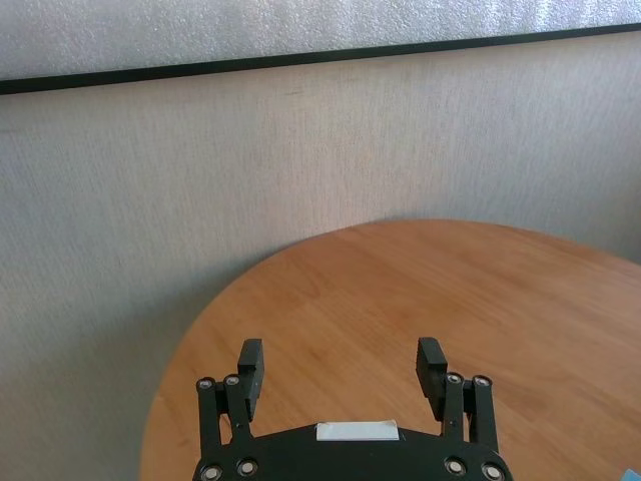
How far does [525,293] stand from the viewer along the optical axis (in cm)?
45.5

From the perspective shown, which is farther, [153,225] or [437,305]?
[153,225]

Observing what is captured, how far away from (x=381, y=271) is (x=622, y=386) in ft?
0.863

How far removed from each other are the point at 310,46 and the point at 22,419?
61.3 cm

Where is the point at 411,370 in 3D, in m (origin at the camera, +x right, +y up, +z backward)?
(0.090, -0.118, -0.369)

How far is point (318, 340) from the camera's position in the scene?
40.8 centimetres

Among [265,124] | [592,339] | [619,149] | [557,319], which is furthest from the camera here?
[619,149]

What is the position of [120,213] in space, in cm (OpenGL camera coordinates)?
(-22.8, 3.6, -45.7)

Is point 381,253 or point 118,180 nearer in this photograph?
point 118,180

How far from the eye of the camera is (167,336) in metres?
0.566

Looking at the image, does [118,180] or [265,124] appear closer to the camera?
[118,180]

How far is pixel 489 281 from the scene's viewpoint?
47.7cm

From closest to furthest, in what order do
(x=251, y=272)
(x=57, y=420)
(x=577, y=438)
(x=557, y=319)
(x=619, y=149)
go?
(x=577, y=438) < (x=557, y=319) < (x=251, y=272) < (x=57, y=420) < (x=619, y=149)

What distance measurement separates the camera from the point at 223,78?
43.1cm

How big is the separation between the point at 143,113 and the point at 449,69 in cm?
40.3

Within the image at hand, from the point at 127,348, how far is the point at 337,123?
423 mm

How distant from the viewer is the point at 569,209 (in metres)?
0.827

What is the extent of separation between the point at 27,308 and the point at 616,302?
26.80 inches

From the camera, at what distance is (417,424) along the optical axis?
1.056 ft

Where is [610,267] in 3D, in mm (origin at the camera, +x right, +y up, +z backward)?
(369, -28, -488)

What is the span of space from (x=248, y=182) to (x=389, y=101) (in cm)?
21.8

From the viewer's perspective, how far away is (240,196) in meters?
0.510

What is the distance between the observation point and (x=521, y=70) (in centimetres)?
59.5
